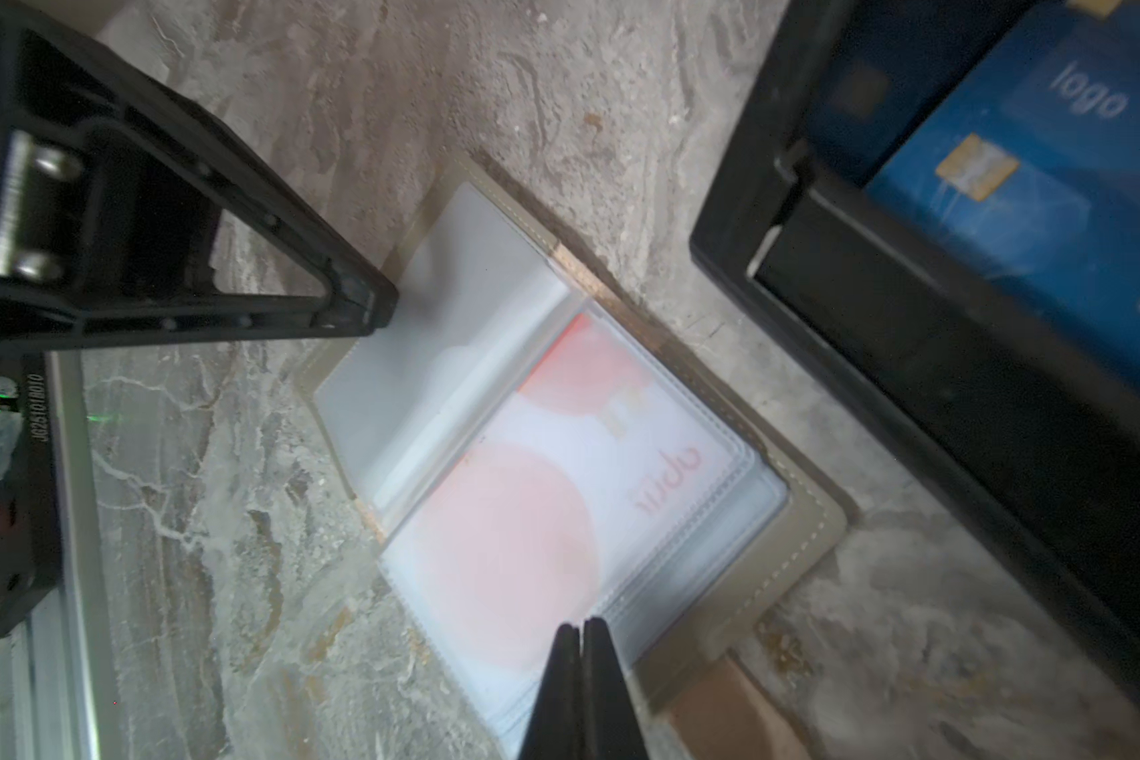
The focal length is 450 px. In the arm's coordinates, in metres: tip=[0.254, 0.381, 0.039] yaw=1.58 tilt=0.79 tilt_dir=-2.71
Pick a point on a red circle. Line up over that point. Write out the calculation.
Red circle: at (520, 546)
Going straight down, the gripper lands at: (608, 619)
Gap right in the picture ≈ -0.022 m
Gap up in the picture ≈ 0.017 m
Picture right, in the arm's axes = (cos(yaw), sin(yaw)) = (cos(1.58), sin(1.58)) = (-0.009, 1.000)
Picture up, in the arm's axes = (-sin(yaw), cos(yaw)) = (-1.000, -0.009)
Move = gap right · picture right + gap up · picture up = -0.022 · (-0.009, 1.000) + 0.017 · (-1.000, -0.009) = (-0.017, -0.022) m
Goal = tip + move = (0.254, 0.381) + (-0.017, -0.022) = (0.237, 0.359) m
Distance to move = √((-0.017)² + (-0.022)²) = 0.028 m
Lined up to begin with (within 0.02 m)? 0.028 ≥ 0.02, so no
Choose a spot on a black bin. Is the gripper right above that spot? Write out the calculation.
Black bin: at (868, 307)
Going straight down, the gripper lands at: (608, 619)
Gap right in the picture ≈ 0.060 m
Gap up in the picture ≈ 0.056 m
Picture right, in the arm's axes = (cos(yaw), sin(yaw)) = (cos(1.58), sin(1.58)) = (-0.009, 1.000)
Picture up, in the arm's axes = (-sin(yaw), cos(yaw)) = (-1.000, -0.009)
Move = gap right · picture right + gap up · picture up = 0.060 · (-0.009, 1.000) + 0.056 · (-1.000, -0.009) = (-0.057, 0.059) m
Goal = tip + move = (0.254, 0.381) + (-0.057, 0.059) = (0.197, 0.440) m
Distance to move = √((-0.057)² + 0.059²) = 0.082 m
Lined up (within 0.02 m)? 0.082 ≥ 0.02, so no
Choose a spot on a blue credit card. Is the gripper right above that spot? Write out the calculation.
Blue credit card: at (1076, 205)
Going straight down, the gripper lands at: (608, 619)
Gap right in the picture ≈ 0.099 m
Gap up in the picture ≈ 0.077 m
Picture right, in the arm's axes = (cos(yaw), sin(yaw)) = (cos(1.58), sin(1.58)) = (-0.009, 1.000)
Picture up, in the arm's axes = (-sin(yaw), cos(yaw)) = (-1.000, -0.009)
Move = gap right · picture right + gap up · picture up = 0.099 · (-0.009, 1.000) + 0.077 · (-1.000, -0.009) = (-0.078, 0.098) m
Goal = tip + move = (0.254, 0.381) + (-0.078, 0.098) = (0.176, 0.479) m
Distance to move = √((-0.078)² + 0.098²) = 0.125 m
Lined up (within 0.02 m)? 0.125 ≥ 0.02, so no
